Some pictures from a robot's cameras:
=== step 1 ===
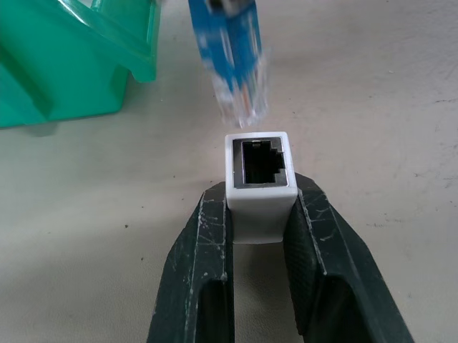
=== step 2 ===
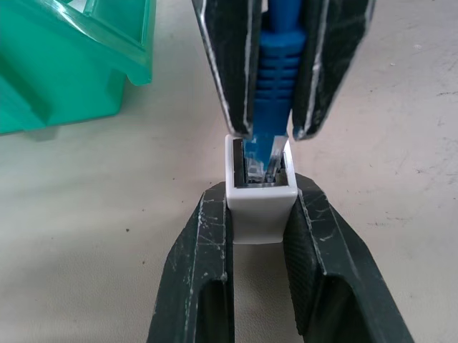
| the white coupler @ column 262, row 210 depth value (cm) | 7.7 |
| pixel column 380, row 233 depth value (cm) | 8.9 |
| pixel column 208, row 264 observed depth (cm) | 6.0 |
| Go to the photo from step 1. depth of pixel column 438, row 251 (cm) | 8.6 |
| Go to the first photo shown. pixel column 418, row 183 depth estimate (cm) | 9.9 |
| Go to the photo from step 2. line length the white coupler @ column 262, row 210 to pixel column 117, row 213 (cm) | 5.9 |
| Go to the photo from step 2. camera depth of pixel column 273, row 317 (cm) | 7.9 |
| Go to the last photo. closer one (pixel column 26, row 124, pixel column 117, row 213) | pixel column 117, row 213 |
